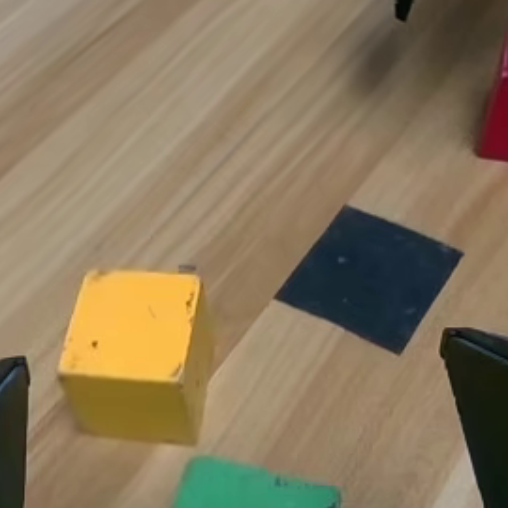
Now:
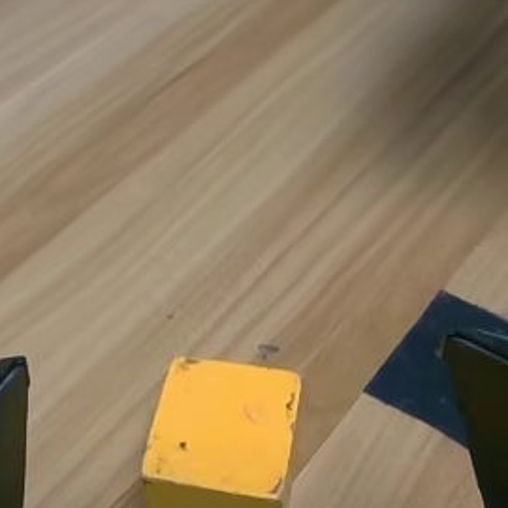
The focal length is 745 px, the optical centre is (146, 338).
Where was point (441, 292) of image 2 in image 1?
[345, 206]
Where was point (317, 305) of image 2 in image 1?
[232, 227]
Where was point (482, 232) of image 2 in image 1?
[384, 151]
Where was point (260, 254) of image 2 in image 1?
[180, 187]
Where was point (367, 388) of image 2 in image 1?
[277, 295]
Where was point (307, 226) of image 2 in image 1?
[224, 159]
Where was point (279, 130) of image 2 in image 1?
[198, 75]
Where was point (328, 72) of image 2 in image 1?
[244, 18]
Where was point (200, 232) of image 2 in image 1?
[125, 172]
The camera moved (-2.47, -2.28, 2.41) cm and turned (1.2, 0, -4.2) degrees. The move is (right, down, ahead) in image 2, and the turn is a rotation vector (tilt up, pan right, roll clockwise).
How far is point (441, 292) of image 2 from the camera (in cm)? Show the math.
Same point in image 1: (345, 206)
Lens distortion: small
Without the rotation = (345, 206) rotated by (-1.2, 0, 4.2) degrees = (353, 237)
Disparity in x = 353 - 441 = -88 px
Pixels from centre = 353 - 146 = 207 px
Depth = (focal length · move right - pixels from centre · move ahead) / disparity = (745 · (-2.47) - 207 · 2.41) / (-88) = (-1840.15 - 498.87) / (-88) = -2339.02 / (-88) = 26.6 cm
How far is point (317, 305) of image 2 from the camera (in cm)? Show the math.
Same point in image 1: (232, 227)
Lens distortion: small
Without the rotation = (232, 227) rotated by (-1.2, 0, 4.2) degrees = (239, 249)
Disparity in x = 239 - 317 = -78 px
Pixels from centre = 239 - 146 = 93 px
Depth = (focal length · move right - pixels from centre · move ahead) / disparity = (745 · (-2.47) - 93 · 2.41) / (-78) = (-1840.15 - 224.13) / (-78) = -2064.28 / (-78) = 26.5 cm
